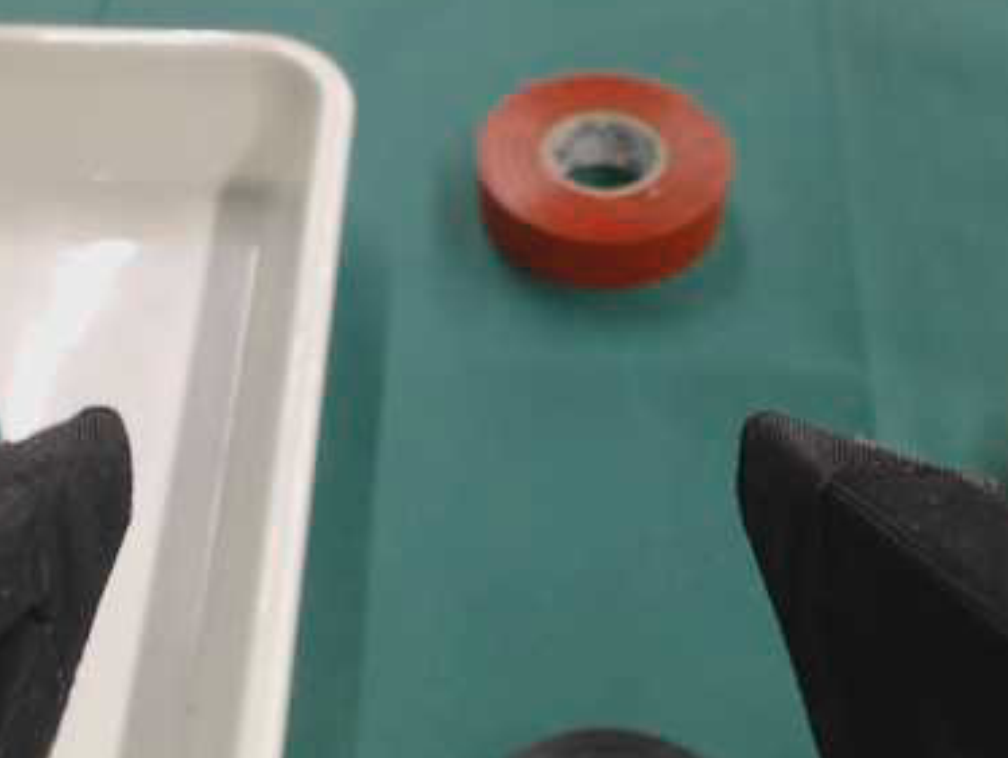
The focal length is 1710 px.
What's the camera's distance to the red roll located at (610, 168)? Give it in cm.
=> approx. 53.0 cm
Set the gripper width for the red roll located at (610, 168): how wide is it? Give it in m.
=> approx. 0.072 m
